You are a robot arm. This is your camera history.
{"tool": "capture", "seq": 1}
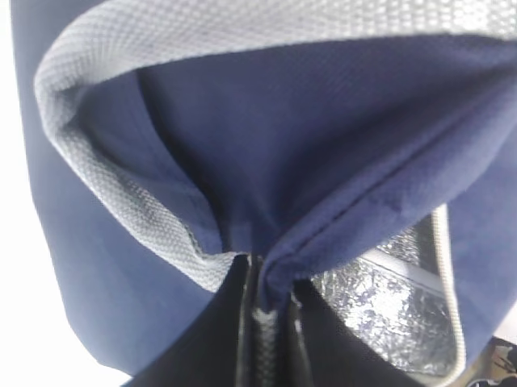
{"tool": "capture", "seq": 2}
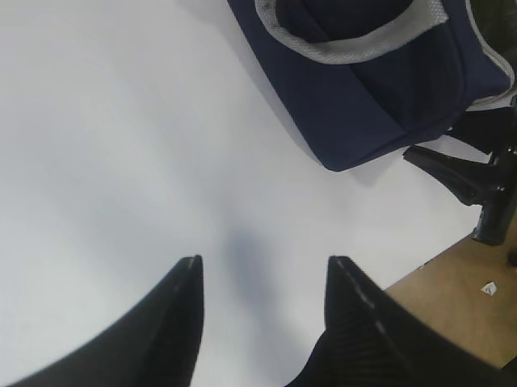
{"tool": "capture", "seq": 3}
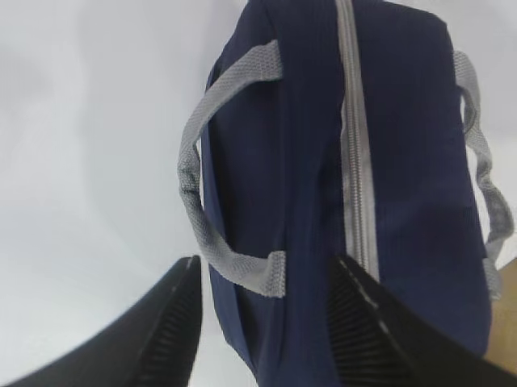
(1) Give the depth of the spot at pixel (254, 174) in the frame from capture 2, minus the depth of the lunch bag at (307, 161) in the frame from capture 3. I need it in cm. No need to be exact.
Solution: 15
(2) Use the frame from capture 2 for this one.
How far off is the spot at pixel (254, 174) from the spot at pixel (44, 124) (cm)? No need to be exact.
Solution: 13
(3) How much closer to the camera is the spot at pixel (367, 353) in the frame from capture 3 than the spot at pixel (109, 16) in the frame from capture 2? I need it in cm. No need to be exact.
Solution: 16
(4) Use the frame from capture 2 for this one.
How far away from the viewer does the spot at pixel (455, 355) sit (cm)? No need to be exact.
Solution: 7
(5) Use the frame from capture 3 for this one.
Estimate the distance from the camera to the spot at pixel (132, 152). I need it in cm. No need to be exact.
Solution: 27
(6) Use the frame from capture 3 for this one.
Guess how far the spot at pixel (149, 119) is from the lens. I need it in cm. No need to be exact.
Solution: 27
